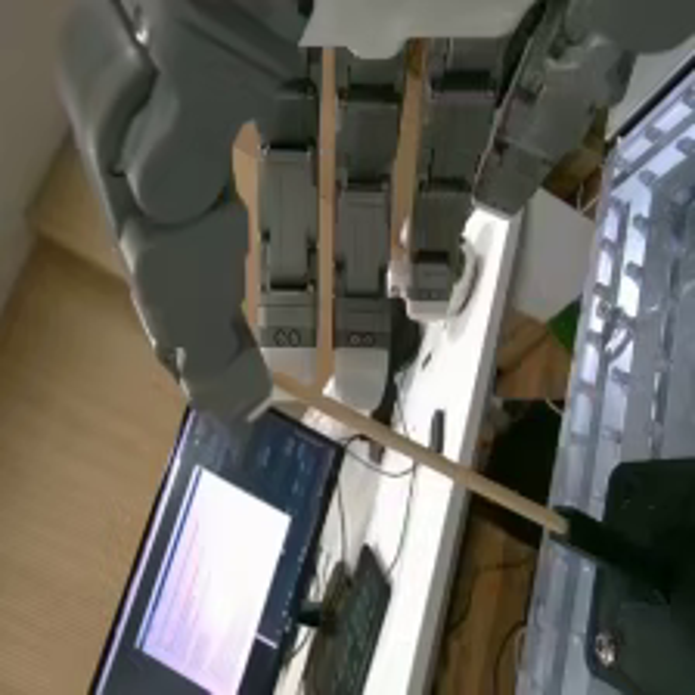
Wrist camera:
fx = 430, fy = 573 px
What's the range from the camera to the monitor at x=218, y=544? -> 82.8 centimetres
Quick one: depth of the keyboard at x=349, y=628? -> 69.1 centimetres
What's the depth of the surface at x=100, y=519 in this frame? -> 231.4 centimetres
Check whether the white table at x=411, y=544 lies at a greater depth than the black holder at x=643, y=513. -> yes
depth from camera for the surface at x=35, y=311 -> 244.0 centimetres
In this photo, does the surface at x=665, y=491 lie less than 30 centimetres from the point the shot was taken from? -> yes
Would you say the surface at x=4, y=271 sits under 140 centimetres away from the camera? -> no
